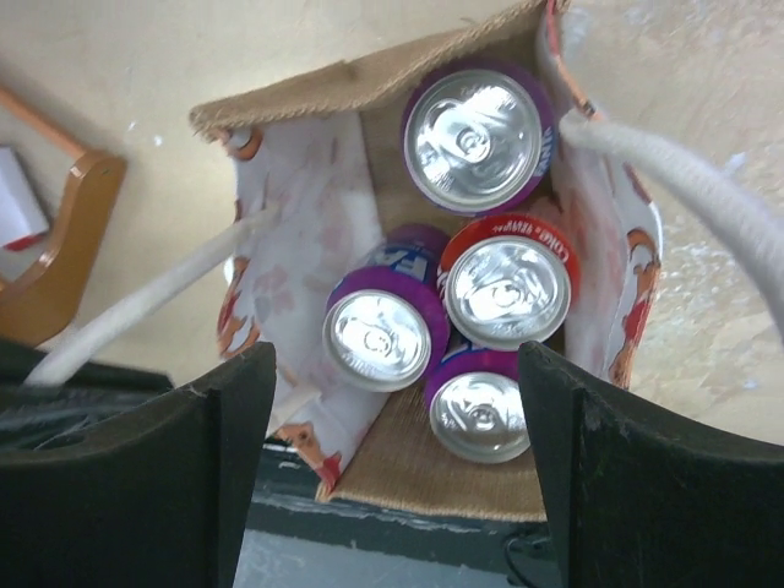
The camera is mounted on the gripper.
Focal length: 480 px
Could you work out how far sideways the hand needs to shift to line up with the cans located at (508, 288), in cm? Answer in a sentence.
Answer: To be in line with the cans located at (508, 288), the fingertips should slide 4.9 cm to the right.
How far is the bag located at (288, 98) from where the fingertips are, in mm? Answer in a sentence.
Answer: The distance separating the bag located at (288, 98) from the fingertips is 106 mm.
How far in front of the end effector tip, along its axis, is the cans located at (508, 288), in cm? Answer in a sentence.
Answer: The gripper's remaining advance to be level with the cans located at (508, 288) is 5.4 cm.
